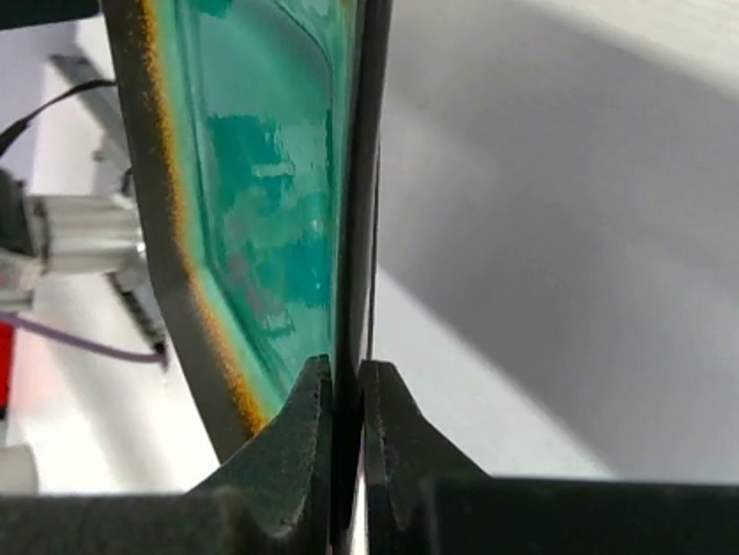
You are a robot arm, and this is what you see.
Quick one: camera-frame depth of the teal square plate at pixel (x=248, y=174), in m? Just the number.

0.209

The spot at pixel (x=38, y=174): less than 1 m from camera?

Yes

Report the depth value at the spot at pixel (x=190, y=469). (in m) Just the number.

0.545

